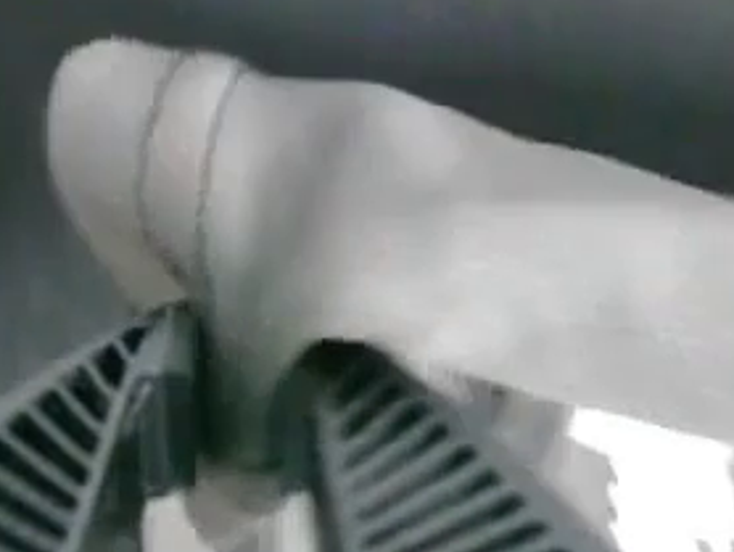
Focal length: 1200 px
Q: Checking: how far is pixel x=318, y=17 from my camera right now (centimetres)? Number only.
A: 18.4
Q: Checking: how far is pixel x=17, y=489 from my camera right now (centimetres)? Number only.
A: 9.6
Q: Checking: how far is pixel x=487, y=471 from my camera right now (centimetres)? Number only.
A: 9.9
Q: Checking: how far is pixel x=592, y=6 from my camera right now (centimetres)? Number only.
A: 17.3
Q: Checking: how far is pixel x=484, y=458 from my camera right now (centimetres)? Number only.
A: 10.1
